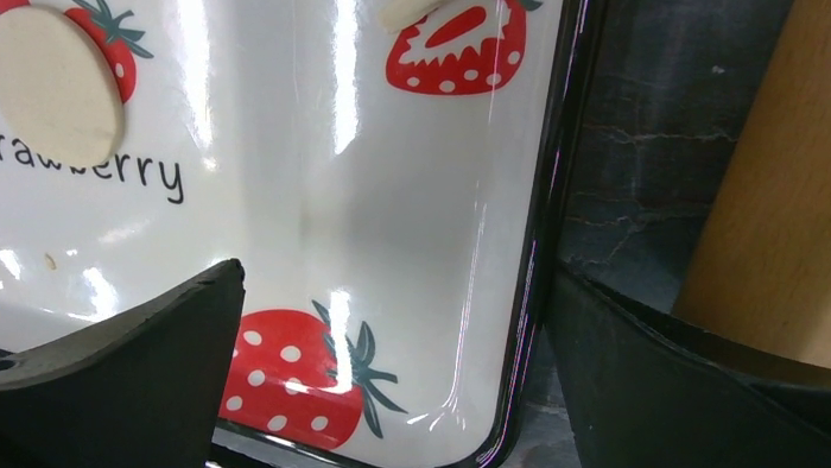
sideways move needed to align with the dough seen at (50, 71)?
left: 11.4 cm

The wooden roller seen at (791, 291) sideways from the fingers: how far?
right: 7.7 cm

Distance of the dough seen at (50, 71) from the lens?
17.0 cm

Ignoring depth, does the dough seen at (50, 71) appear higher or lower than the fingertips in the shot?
higher

